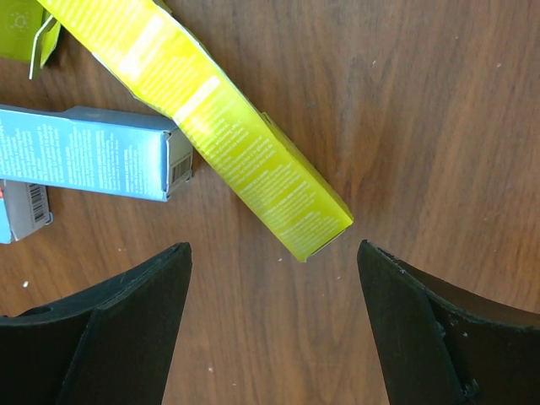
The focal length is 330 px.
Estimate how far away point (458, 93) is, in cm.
16.1
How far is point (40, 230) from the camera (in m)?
0.21
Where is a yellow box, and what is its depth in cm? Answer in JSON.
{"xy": [236, 152], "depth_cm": 13.6}
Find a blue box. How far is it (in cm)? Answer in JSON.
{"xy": [94, 152], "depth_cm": 14.6}
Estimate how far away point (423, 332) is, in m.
0.08
